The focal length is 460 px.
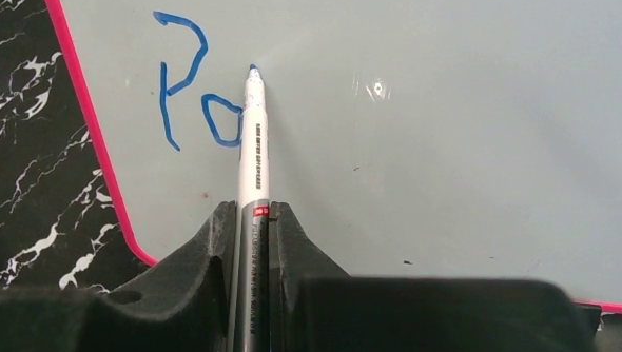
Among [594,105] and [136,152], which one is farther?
[136,152]

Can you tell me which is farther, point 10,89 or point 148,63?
point 10,89

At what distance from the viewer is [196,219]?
24.1 cm

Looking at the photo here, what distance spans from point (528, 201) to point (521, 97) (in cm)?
5.3

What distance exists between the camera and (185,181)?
227 millimetres

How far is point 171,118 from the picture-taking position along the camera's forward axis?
20.7 centimetres

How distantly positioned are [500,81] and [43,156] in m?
0.312

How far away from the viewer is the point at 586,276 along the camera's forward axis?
0.236 metres

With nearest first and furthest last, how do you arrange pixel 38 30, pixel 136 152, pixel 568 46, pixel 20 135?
pixel 568 46 → pixel 136 152 → pixel 20 135 → pixel 38 30

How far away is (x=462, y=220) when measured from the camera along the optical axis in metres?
0.224

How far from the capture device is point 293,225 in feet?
0.396

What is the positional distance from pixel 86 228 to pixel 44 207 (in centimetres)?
3.8

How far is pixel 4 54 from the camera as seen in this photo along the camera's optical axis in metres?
0.364

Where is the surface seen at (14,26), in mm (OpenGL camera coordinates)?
(-260, 131, -374)

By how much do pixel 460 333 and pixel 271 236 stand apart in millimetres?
80

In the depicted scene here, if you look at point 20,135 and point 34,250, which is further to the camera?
point 20,135

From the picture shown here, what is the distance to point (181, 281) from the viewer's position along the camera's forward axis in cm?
8.1

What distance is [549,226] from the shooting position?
0.220m

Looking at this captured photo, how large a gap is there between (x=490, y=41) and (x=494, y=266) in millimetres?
118

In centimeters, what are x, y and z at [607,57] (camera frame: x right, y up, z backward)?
(10.8, 4.4, -17.3)

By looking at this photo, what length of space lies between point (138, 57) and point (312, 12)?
7.8 cm

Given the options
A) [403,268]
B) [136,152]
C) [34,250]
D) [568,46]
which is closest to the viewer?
[568,46]

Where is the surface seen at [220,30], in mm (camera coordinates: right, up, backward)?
(-37, 59, -181)
